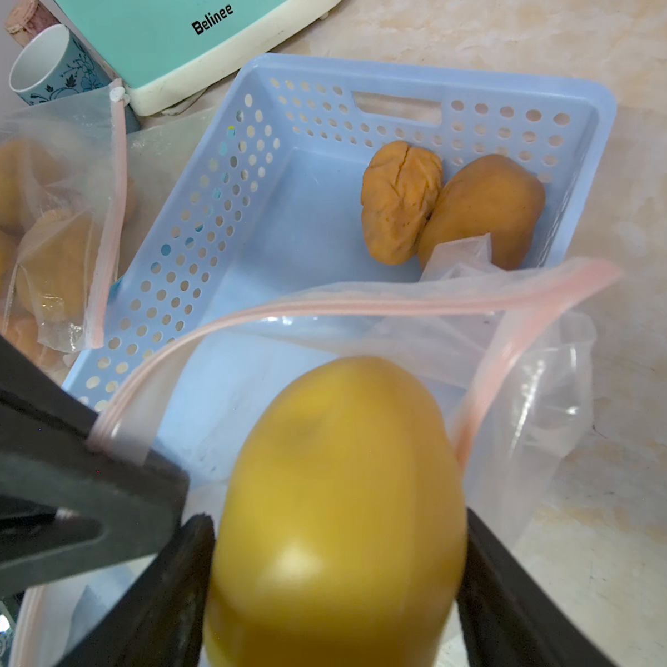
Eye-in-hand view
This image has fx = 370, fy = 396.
### Panning a tight window horizontally from the yellow potato at [60, 242] toward the tan potato at [490, 200]: is that a pan to the right or left?
Right.

### A person stands across from the camera looking straight at it. To that person, is the yellow potato at [60, 242] on the left or right side of the tan potato at [490, 200]?
Right.

